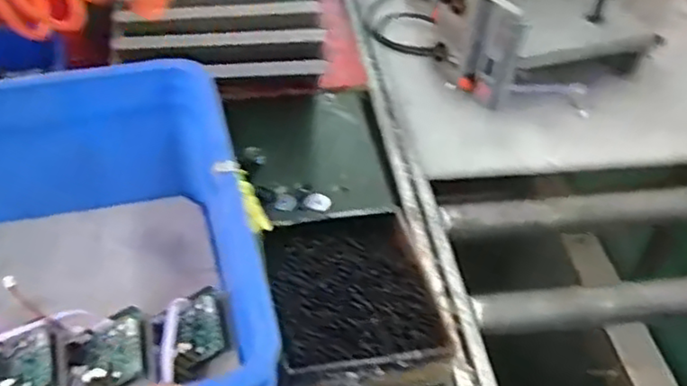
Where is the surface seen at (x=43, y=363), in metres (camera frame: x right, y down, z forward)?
(-0.272, 0.155, 0.573)

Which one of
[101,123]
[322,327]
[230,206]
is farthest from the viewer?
[101,123]

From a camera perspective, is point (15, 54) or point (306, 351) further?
point (15, 54)

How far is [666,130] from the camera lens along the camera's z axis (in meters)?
0.968

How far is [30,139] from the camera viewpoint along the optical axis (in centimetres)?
74.1

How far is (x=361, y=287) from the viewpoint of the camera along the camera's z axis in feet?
2.325

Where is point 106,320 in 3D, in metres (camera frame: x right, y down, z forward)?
(-0.221, 0.119, 0.595)

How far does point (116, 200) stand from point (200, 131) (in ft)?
0.490

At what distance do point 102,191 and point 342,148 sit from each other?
0.329 meters

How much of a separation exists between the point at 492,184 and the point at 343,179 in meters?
0.329

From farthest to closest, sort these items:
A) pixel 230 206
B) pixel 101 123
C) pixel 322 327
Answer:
pixel 101 123 → pixel 322 327 → pixel 230 206

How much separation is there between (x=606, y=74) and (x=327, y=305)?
0.638 meters

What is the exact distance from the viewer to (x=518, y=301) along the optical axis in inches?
30.30

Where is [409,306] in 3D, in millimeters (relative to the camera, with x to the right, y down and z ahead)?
(67, 117, 680)

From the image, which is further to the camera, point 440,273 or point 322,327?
point 440,273

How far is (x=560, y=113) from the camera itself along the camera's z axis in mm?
993

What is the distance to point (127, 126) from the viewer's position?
2.494ft

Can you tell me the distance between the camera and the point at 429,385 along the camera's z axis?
658mm

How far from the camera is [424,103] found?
1.010 metres

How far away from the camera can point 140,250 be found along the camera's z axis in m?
0.772

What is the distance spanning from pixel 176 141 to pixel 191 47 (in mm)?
156

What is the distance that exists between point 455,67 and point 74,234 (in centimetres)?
61.8

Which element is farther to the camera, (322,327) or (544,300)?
(544,300)
